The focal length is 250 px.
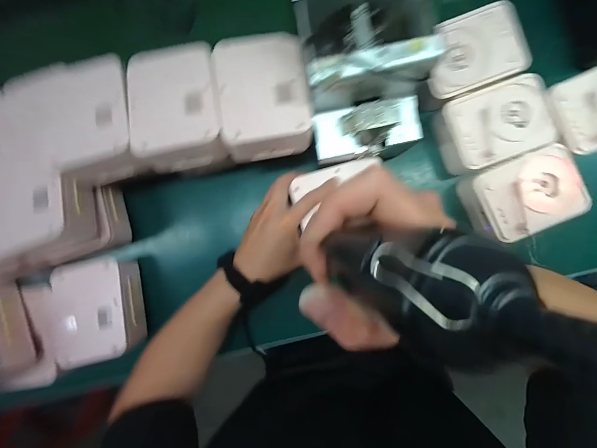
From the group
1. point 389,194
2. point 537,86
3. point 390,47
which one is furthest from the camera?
point 537,86

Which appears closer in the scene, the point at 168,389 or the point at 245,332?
the point at 168,389

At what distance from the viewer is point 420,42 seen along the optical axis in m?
0.23

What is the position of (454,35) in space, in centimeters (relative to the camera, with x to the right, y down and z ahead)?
(20.5, -24.6, 33.1)

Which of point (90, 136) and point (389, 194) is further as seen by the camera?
point (90, 136)

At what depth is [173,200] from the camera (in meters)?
0.44

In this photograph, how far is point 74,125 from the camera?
376mm

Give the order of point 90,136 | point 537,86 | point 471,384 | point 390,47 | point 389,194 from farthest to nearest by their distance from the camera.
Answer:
point 90,136 > point 537,86 > point 471,384 > point 390,47 > point 389,194

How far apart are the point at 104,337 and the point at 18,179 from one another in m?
0.25

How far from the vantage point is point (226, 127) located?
265mm

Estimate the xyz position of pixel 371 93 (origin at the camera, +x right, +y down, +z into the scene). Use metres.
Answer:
(0.085, -0.153, 0.297)

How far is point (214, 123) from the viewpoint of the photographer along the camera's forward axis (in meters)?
0.27

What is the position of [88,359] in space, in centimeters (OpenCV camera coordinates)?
(-27.3, 17.5, 32.8)

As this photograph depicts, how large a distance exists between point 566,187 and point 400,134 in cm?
22.8

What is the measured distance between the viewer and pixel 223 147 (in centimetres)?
27.8

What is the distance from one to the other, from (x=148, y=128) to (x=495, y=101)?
17.09 inches

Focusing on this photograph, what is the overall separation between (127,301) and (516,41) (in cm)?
62.2

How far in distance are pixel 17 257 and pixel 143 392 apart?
223 millimetres

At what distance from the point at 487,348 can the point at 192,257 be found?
1.481 ft

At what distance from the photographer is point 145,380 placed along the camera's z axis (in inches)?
11.92

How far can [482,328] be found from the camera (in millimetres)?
287

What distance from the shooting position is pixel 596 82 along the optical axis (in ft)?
1.03
